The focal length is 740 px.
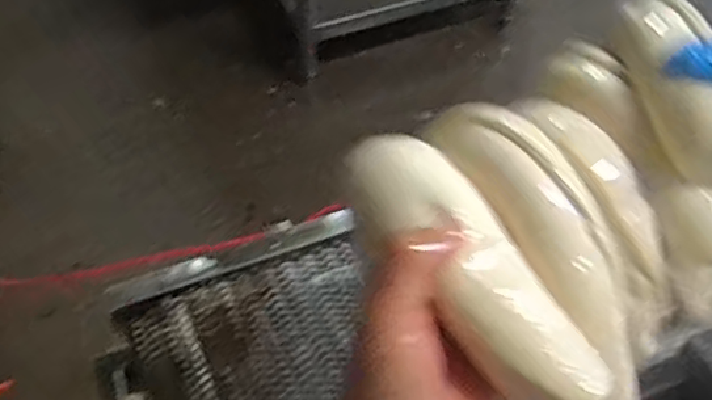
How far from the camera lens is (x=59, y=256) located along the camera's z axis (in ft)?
5.644

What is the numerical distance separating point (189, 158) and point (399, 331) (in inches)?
63.89

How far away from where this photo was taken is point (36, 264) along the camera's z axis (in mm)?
1695

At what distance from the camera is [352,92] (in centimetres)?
202.9

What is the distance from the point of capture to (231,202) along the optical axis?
189.4 cm

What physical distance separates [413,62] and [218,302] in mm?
1517

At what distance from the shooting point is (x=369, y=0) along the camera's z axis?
1968mm

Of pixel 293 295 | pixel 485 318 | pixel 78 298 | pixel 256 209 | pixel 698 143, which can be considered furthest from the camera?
pixel 256 209

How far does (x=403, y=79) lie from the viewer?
208.3cm

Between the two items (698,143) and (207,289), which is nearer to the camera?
(698,143)

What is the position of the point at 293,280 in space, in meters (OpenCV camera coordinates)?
(-0.059, 0.075, 0.687)

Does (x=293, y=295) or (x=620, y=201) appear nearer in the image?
(x=620, y=201)

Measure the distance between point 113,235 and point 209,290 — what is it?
118.3 cm

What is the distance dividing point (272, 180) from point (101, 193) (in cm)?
42.9

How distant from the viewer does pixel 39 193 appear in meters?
1.708

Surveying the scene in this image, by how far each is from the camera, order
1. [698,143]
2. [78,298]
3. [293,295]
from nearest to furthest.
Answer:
1. [698,143]
2. [293,295]
3. [78,298]

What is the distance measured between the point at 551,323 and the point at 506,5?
1.918 metres

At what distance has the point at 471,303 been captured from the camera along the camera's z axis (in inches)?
12.00

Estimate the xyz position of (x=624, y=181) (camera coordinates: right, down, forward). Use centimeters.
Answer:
(13.0, -0.9, 35.4)

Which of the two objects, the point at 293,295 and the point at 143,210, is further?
the point at 143,210

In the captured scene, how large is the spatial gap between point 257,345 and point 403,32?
1.542m

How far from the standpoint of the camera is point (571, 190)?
326 mm

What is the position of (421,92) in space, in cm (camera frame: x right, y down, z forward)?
(18.8, -30.8, 211.4)
